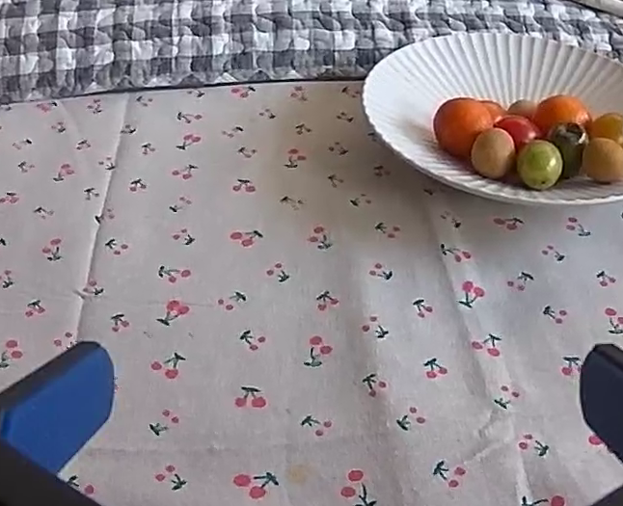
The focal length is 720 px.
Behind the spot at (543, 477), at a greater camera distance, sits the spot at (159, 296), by 3.7 inches.
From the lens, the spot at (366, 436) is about 12.2 inches away.
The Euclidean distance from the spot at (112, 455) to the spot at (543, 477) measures 7.3 inches.
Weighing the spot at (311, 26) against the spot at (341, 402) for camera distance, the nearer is the spot at (341, 402).
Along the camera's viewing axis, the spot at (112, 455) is 11.9 inches out.
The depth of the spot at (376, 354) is 13.5 inches.
